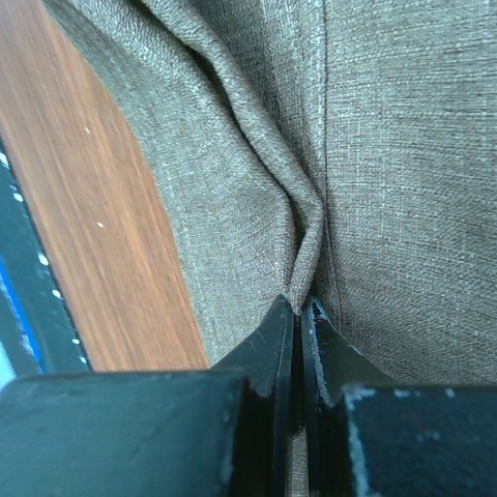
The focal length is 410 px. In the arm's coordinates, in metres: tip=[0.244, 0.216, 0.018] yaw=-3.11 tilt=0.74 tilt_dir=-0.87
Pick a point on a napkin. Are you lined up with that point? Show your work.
Napkin: pixel (418, 176)
Spot straight below the gripper: (298, 303)
Offset right in the image ≈ 0.040 m
Offset up in the image ≈ 0.049 m
Image right, in the arm's axes = (cos(yaw), sin(yaw)) = (cos(-3.11), sin(-3.11)) = (-1.000, -0.032)
Image up, in the arm's axes = (-sin(yaw), cos(yaw)) = (0.032, -1.000)
Move = offset right × image right + offset up × image up = 0.040 × (-1.000, -0.032) + 0.049 × (0.032, -1.000) = (-0.038, -0.050) m
Target = tip + move = (0.244, 0.216) + (-0.038, -0.050) = (0.206, 0.166) m
Length of the move = √((-0.038)² + (-0.050)²) = 0.063 m
Lined up (within 0.02 m)? 0.063 ≥ 0.02, so no
